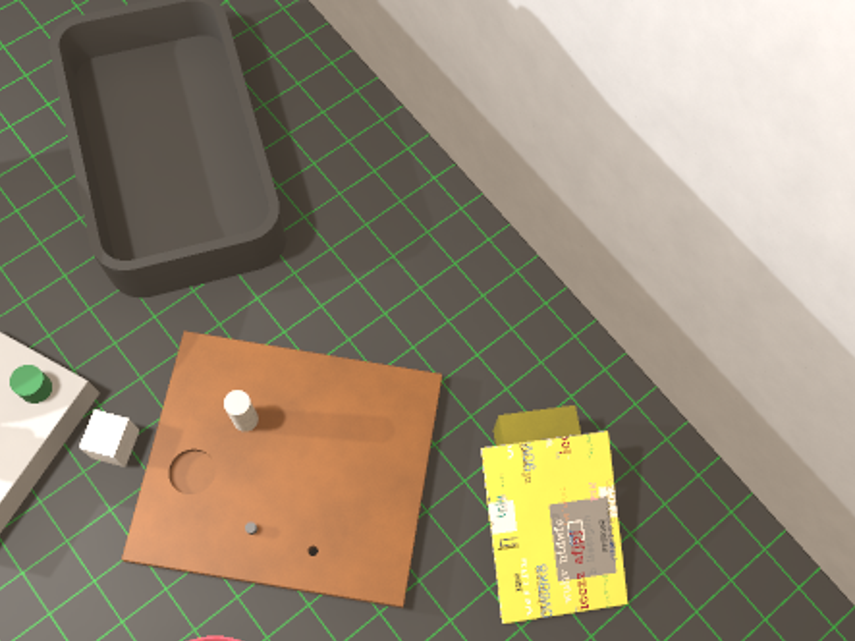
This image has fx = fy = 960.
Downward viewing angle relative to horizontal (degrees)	68 degrees
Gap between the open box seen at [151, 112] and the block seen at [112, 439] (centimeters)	11.0 cm
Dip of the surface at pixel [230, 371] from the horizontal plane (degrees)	0 degrees
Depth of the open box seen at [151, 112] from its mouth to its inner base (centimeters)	4.8 cm
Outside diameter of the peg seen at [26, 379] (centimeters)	2.5 cm
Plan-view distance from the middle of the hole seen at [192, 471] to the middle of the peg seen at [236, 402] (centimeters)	5.8 cm
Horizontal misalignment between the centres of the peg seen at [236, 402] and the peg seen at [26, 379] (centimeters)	16.2 cm
